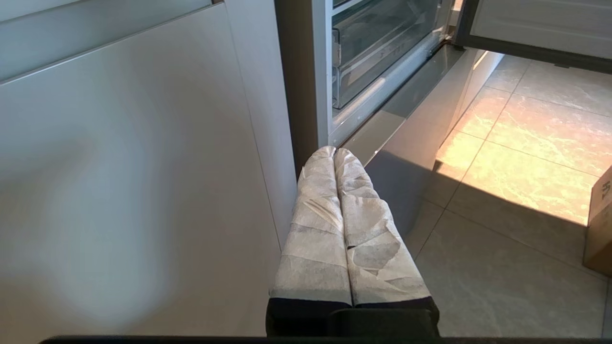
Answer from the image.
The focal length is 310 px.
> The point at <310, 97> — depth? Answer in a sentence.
The camera sees the point at <310, 97> at a depth of 43.7 cm.
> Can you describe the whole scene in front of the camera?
A gripper with two fingers wrapped in whitish tape points toward an open fridge with clear drawers inside. Smooth pale panels fill the left side, and an open door is at the upper right. Sunlight falls across part of the grey tiled floor, and the edge of a brown box shows at the far right.
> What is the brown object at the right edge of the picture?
A cardboard box
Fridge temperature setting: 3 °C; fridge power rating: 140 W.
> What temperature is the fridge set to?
3 °C
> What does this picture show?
It shows a gripper with tape-wrapped fingers in front of an open fridge, beside pale panels and a partly sunlit tiled floor.
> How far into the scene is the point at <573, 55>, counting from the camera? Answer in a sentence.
The point at <573, 55> lies at roughly 61.3 cm from the camera.
